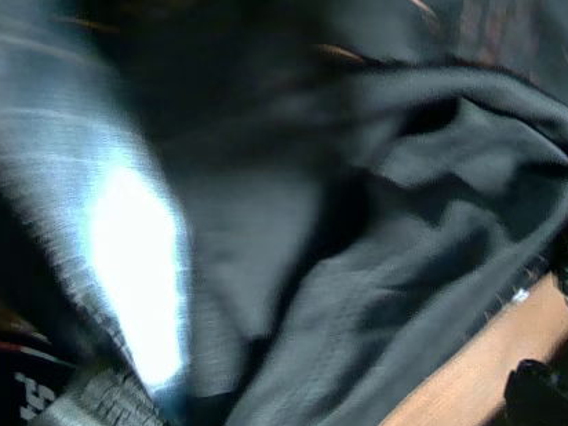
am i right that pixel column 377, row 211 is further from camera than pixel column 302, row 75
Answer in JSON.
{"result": true}
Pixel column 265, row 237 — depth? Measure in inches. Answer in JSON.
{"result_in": 4.1}
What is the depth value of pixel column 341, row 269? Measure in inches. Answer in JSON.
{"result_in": 4.6}
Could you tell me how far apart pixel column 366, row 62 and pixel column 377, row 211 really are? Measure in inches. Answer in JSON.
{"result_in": 1.5}
